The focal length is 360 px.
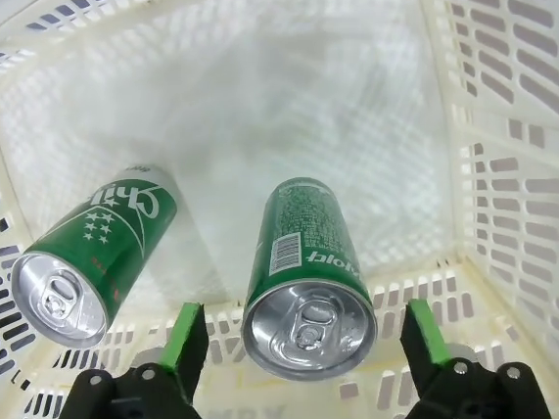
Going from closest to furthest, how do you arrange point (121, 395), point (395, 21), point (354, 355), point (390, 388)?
1. point (121, 395)
2. point (354, 355)
3. point (390, 388)
4. point (395, 21)

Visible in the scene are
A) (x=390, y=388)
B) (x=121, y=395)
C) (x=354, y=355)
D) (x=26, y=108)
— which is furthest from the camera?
(x=26, y=108)

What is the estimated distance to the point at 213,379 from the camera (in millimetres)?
205

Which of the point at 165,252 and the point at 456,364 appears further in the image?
the point at 165,252

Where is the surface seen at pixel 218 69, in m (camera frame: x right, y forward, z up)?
(-0.039, 0.217, 0.091)

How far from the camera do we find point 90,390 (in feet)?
0.261

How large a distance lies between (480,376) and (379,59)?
19.3 centimetres

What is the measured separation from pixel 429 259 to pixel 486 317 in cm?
7.8

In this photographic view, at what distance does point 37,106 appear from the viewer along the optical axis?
8.84 inches

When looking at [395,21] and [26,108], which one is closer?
[395,21]

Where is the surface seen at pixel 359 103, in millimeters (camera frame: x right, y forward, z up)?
(53, 222, 70)

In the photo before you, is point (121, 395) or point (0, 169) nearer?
point (121, 395)

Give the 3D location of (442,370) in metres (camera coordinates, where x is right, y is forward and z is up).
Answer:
(0.048, 0.089, -0.047)

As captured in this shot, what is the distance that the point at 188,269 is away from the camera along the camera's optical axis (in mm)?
272

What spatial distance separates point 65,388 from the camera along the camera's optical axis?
211mm

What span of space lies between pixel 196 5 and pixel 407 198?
0.197 meters

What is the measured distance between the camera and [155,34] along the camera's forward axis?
0.679 feet

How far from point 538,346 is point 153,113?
0.279 metres

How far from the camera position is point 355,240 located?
258 millimetres

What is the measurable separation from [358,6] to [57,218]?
283mm

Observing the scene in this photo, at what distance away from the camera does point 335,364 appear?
0.443 feet

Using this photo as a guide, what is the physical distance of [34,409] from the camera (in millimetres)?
190

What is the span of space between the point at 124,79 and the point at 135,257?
13.0 centimetres
